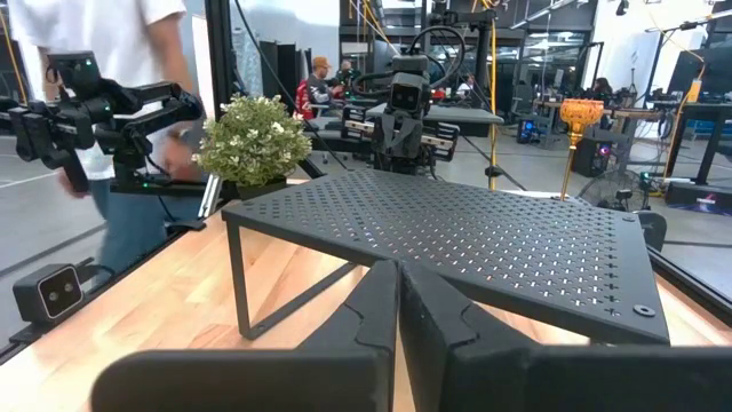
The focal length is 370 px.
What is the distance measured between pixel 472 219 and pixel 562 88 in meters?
5.497

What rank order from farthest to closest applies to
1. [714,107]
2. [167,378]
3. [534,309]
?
1. [714,107]
2. [534,309]
3. [167,378]

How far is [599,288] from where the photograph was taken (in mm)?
218

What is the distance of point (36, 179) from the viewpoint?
12.073 feet

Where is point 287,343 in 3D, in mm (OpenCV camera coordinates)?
(-74, 134, 368)

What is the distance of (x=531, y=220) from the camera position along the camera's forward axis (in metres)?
0.327

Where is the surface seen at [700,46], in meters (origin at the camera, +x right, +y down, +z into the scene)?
(3.440, -1.651, 3.740)

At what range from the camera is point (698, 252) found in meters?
2.578

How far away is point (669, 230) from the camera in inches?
116.69

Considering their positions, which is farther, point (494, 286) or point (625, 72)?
point (625, 72)

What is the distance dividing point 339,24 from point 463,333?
5532 mm

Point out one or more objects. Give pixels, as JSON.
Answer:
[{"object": "person", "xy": [109, 69]}]

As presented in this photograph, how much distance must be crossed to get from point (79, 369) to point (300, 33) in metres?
5.643

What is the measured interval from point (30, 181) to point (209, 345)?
4.508 metres

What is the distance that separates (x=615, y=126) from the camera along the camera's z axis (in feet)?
14.791

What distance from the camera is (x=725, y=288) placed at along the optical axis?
210.8cm

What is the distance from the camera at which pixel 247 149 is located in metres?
0.564
